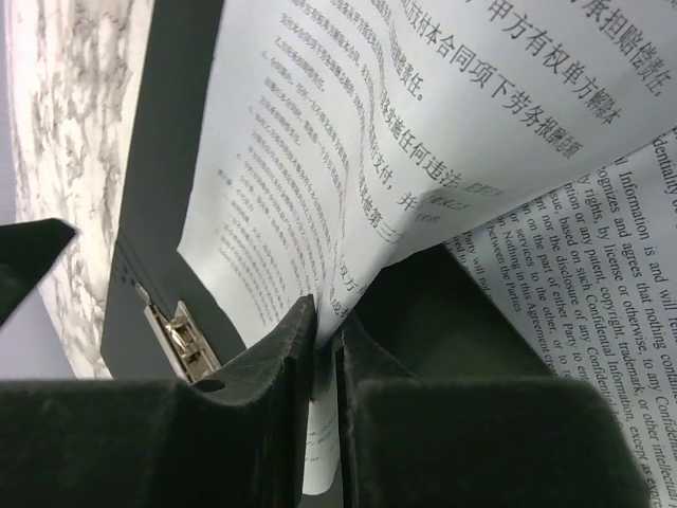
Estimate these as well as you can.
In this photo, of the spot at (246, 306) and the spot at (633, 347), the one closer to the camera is the spot at (633, 347).
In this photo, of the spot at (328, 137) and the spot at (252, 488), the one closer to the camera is the spot at (252, 488).
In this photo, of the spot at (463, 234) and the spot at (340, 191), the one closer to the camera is the spot at (463, 234).
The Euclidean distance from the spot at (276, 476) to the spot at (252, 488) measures 1 centimeter.
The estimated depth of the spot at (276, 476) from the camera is 7 centimeters.
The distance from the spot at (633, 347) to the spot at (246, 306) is 18 centimeters.
